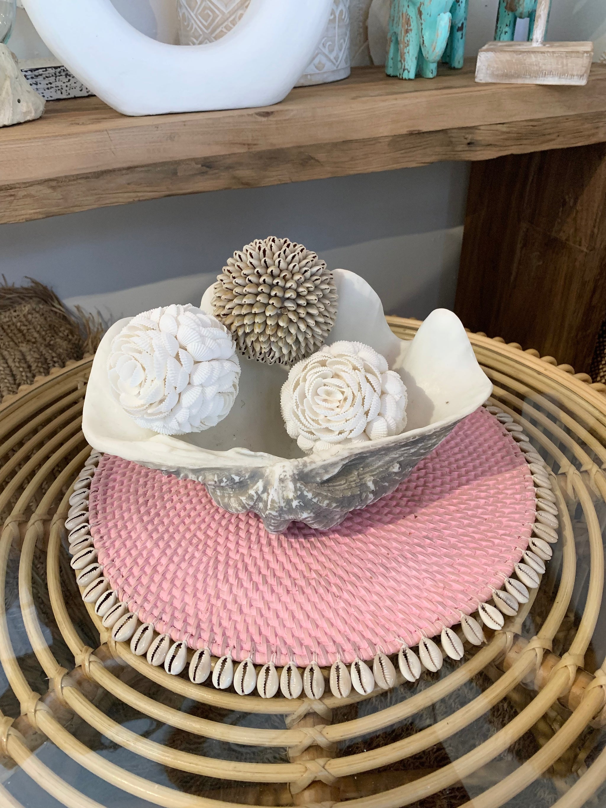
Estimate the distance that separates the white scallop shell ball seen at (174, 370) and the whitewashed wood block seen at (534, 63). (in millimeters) 522
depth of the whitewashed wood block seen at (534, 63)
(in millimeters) 728
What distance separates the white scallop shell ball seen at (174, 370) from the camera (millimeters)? 461
